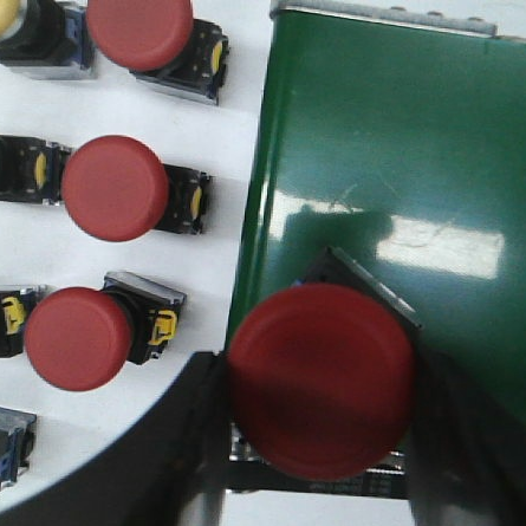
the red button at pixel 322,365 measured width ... 1.4 in.
